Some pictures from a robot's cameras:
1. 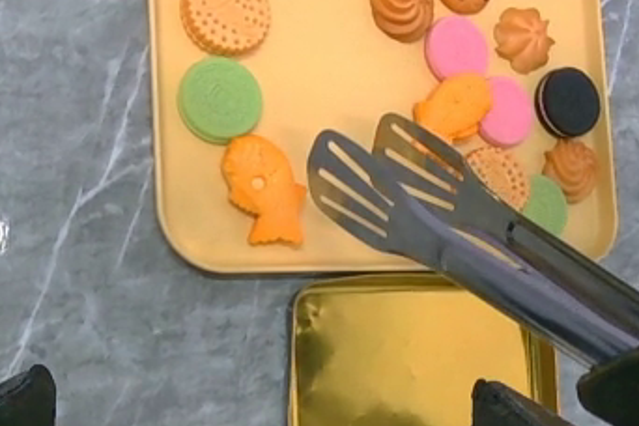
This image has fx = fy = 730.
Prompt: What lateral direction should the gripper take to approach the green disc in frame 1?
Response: left

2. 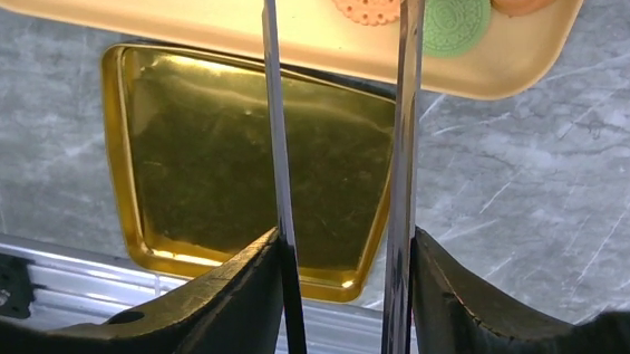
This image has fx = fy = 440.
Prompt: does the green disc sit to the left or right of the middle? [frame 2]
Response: right

